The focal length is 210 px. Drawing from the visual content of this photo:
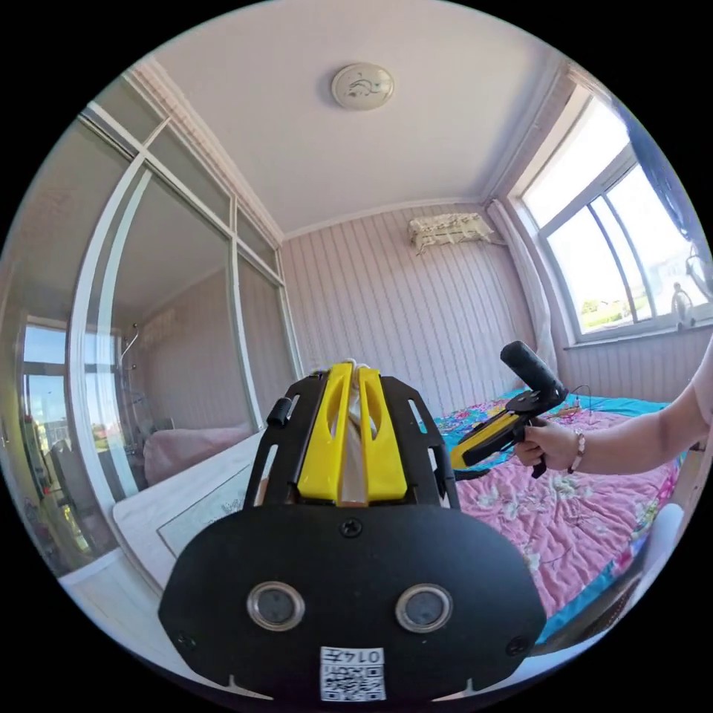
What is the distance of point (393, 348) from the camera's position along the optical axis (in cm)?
259.8

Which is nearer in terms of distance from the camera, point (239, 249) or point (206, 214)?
point (206, 214)

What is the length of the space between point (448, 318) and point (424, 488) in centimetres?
279.4

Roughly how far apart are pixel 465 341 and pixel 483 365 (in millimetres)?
417

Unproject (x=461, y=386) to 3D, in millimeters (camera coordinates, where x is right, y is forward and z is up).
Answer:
(1319, 2552, -312)

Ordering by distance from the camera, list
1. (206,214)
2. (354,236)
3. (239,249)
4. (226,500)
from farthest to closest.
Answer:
(354,236) > (239,249) > (206,214) > (226,500)

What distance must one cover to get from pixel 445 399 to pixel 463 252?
2.066m

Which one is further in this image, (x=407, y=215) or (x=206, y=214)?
(x=407, y=215)

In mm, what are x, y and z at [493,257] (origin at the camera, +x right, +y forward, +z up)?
(1945, 2482, 1541)

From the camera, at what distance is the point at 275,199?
189.6 cm

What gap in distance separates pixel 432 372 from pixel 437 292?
3.402ft

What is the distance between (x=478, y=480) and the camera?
1.073m

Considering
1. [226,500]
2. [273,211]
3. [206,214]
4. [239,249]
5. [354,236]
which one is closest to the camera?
[226,500]

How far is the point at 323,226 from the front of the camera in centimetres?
262.8

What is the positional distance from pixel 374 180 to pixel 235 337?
237.7 centimetres

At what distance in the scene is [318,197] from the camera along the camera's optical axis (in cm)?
209.1

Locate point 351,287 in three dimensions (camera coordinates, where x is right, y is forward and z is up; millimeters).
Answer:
(-118, 2614, 979)

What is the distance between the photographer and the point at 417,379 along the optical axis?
101.90 inches

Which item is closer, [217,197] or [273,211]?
[217,197]

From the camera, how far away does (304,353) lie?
267.4 cm

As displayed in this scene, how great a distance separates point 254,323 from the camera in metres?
1.898

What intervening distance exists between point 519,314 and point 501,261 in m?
0.833

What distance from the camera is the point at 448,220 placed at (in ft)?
7.581
